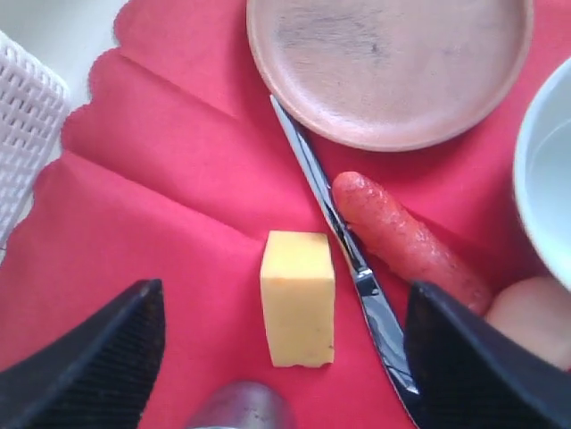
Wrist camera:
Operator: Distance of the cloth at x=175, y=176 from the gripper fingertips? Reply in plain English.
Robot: The separation between the fingertips and the cloth at x=175, y=176 measures 14.8cm.
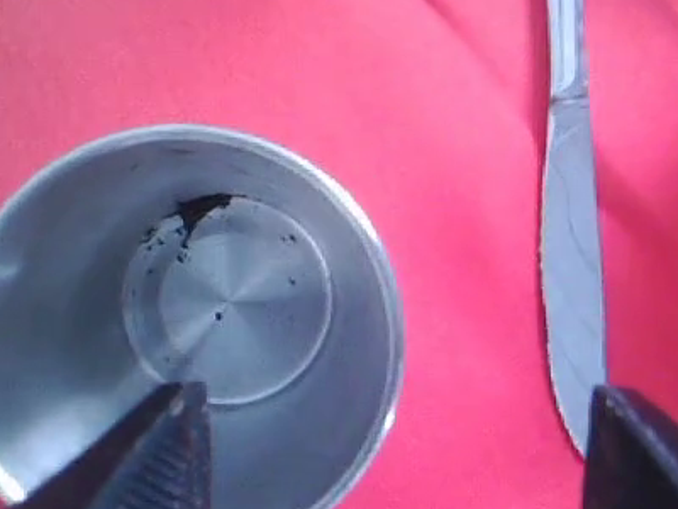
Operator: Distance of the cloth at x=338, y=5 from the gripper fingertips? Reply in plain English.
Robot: The separation between the fingertips and the cloth at x=338, y=5 measures 14.2cm.
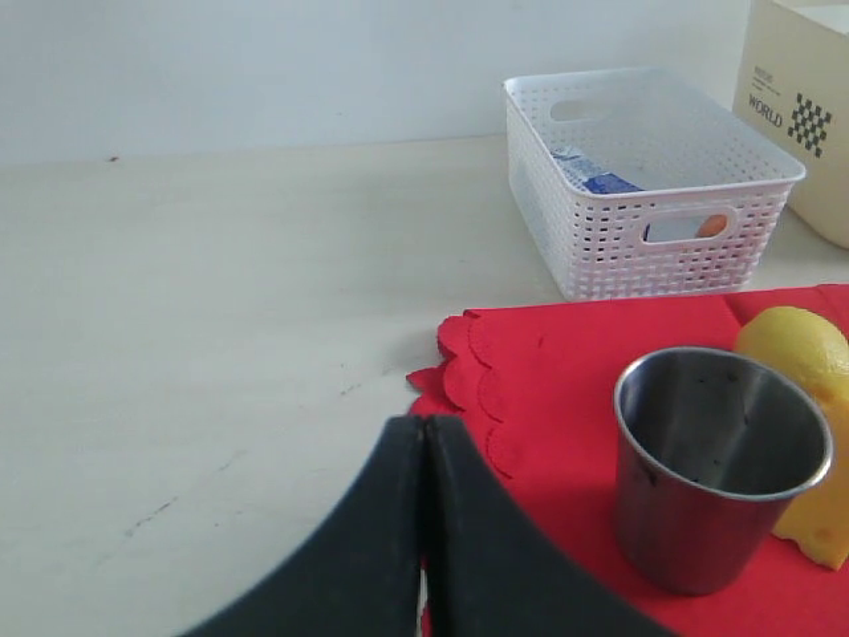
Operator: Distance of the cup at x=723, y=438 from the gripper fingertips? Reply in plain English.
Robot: The separation between the fingertips and the cup at x=723, y=438 measures 21.8cm.
